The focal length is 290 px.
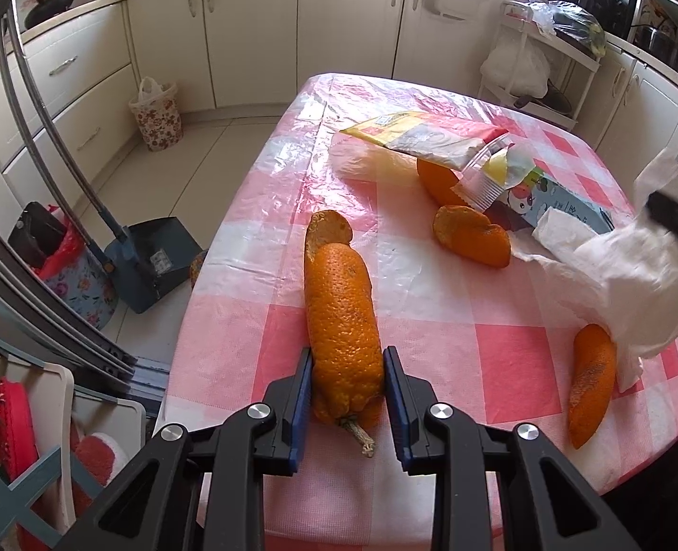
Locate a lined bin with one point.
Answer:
(64,268)

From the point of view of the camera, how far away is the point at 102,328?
0.541 meters

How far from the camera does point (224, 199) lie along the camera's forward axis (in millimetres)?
817

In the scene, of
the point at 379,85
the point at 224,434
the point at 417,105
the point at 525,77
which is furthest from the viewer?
the point at 525,77

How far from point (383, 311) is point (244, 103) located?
4.030 ft

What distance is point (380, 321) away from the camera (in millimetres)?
144

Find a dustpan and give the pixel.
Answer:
(154, 263)

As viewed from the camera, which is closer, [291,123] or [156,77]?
[291,123]

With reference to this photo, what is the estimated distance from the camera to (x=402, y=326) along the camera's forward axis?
5.63 inches

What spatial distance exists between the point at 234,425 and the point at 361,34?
115.6 cm

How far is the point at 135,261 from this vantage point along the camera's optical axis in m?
0.508

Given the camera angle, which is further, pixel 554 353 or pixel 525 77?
pixel 525 77

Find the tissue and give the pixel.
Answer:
(633,278)

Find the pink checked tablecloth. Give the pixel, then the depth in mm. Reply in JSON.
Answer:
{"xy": [396, 282], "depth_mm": 158}

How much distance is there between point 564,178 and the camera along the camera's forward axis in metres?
0.260

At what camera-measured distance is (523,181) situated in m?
0.174

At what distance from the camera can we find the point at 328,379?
3.94 inches

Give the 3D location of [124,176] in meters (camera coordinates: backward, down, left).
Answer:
(-0.891, -0.402, 0.860)

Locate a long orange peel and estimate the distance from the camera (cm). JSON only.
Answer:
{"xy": [342, 316], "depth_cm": 11.1}

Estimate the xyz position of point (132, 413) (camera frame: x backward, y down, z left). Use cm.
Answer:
(-30.7, 19.6, 30.0)

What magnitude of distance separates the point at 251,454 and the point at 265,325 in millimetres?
79

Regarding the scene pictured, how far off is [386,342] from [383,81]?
0.387m
